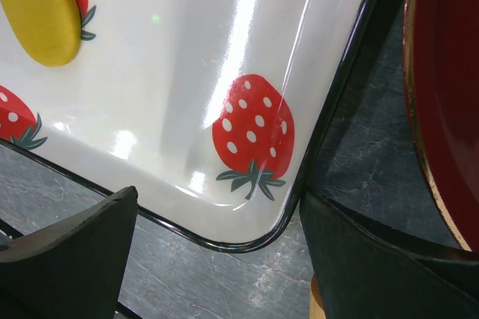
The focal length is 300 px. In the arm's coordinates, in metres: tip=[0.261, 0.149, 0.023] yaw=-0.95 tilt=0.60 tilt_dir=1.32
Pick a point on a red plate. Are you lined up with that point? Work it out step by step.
Red plate: at (460, 22)
Going straight down, the gripper lands at: (231, 178)
Gap right in the picture ≈ 0.082 m
Gap up in the picture ≈ 0.077 m
Picture right, in the arm's axes = (cos(yaw), sin(yaw)) = (cos(-0.95), sin(-0.95)) = (0.582, -0.813)
Picture up, in the arm's axes = (-sin(yaw), cos(yaw)) = (0.813, 0.582)
Move = gap right × picture right + gap up × picture up = 0.082 × (0.582, -0.813) + 0.077 × (0.813, 0.582) = (0.110, -0.022) m
New position = tip + move = (0.261, 0.149) + (0.110, -0.022) = (0.371, 0.127) m
Length of the move = √(0.110² + (-0.022)²) = 0.112 m
Lined up (within 0.02 m)? 0.112 ≥ 0.02, so no
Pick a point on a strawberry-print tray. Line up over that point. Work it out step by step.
Strawberry-print tray: at (178, 113)
Going straight down, the gripper lands at: (231, 178)
Gap right in the picture ≈ -0.030 m
Gap up in the picture ≈ 0.032 m
Picture right, in the arm's axes = (cos(yaw), sin(yaw)) = (cos(-0.95), sin(-0.95)) = (0.582, -0.813)
Picture up, in the arm's axes = (-sin(yaw), cos(yaw)) = (0.813, 0.582)
Move = gap right × picture right + gap up × picture up = -0.030 × (0.582, -0.813) + 0.032 × (0.813, 0.582) = (0.009, 0.043) m
New position = tip + move = (0.261, 0.149) + (0.009, 0.043) = (0.270, 0.192) m
Length of the move = √(0.009² + 0.043²) = 0.044 m
Already lined up (within 0.02 m)? 0.044 ≥ 0.02, so no
